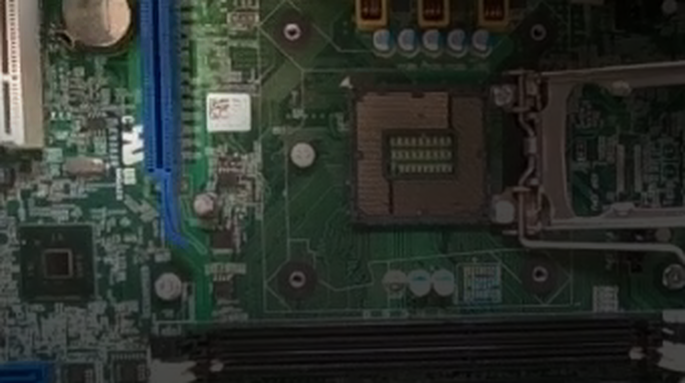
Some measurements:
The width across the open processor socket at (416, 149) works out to 0.039 meters.
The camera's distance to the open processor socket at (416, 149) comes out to 0.242 meters.
